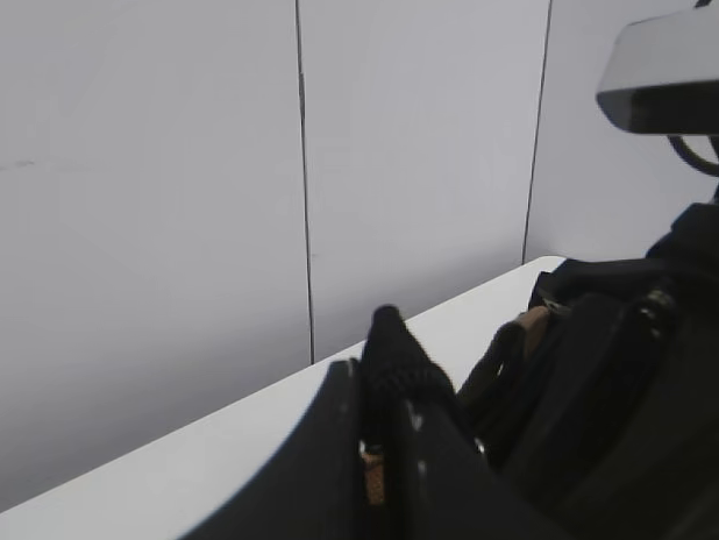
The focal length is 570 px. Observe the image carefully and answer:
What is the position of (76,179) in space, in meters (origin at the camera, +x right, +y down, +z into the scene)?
(-0.248, -0.079, 0.505)

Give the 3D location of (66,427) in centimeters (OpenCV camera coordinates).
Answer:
(-28.6, 15.4, 57.2)

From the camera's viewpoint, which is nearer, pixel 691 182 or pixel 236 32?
pixel 236 32

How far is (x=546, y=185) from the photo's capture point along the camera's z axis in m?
1.042

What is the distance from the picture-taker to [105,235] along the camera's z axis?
540mm

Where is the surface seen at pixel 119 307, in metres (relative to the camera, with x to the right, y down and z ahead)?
(-0.238, 0.037, 0.572)

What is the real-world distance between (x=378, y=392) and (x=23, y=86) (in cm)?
47.9

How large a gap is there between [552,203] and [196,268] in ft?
2.266

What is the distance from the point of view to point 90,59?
48.6 cm

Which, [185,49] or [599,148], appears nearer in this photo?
[185,49]

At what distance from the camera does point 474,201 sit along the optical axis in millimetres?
950

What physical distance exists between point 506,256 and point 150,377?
68.7 cm

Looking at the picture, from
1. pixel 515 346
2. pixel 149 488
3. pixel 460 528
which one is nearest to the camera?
pixel 460 528

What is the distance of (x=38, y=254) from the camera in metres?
0.502

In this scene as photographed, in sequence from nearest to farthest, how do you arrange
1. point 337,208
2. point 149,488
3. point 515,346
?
1. point 515,346
2. point 149,488
3. point 337,208

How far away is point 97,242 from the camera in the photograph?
21.11 inches

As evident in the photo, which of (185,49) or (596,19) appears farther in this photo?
(596,19)

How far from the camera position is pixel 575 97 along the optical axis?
3.118 ft

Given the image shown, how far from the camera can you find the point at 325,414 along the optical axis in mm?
94

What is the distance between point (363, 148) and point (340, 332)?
0.262 metres

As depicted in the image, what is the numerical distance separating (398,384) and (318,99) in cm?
62.0

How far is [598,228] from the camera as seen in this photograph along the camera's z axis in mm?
998

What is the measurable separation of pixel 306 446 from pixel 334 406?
1.2 cm
